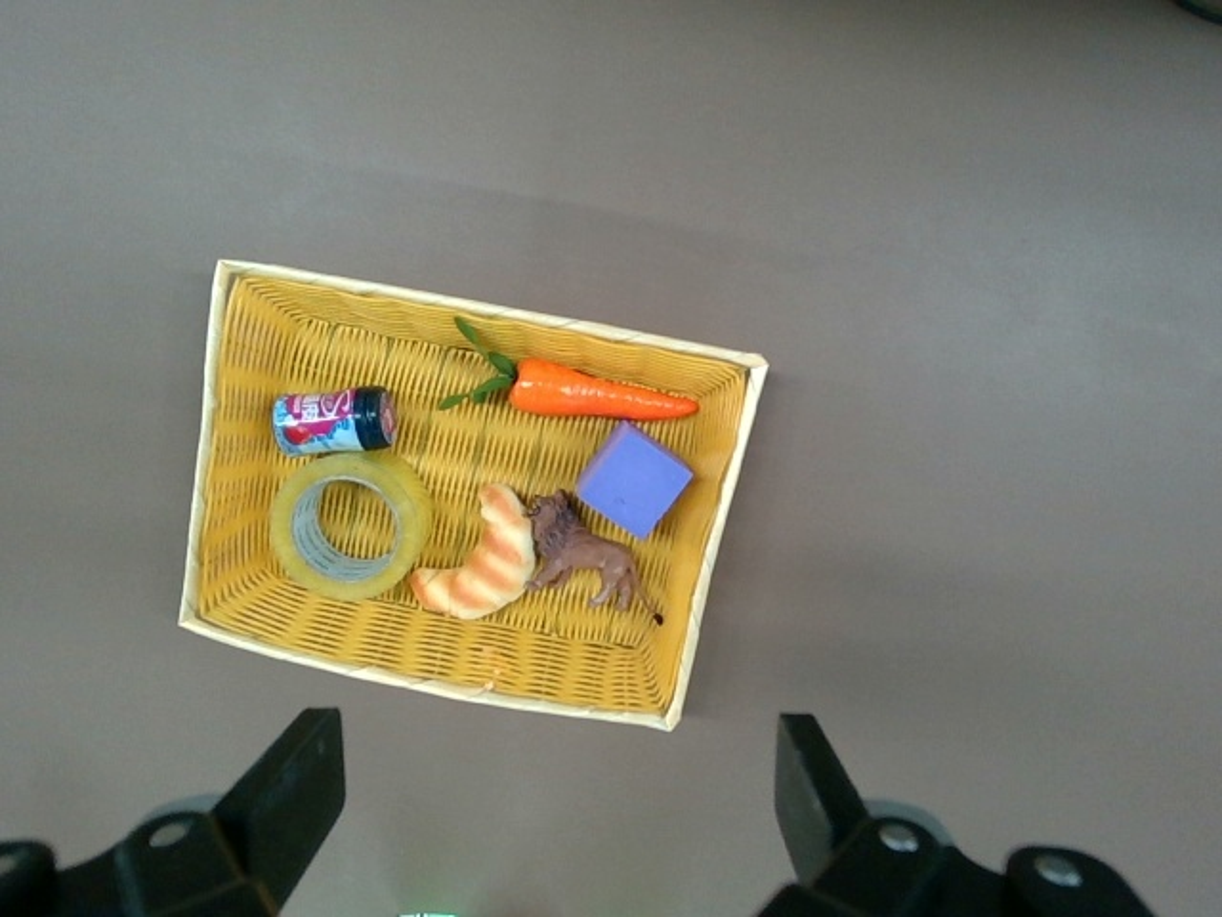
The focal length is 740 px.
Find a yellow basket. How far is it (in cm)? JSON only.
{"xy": [287, 329], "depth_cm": 56.5}
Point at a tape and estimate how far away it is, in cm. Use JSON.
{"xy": [308, 554], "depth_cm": 56.0}
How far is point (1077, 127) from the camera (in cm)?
56.0
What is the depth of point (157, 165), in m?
0.559
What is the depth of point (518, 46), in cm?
54.8
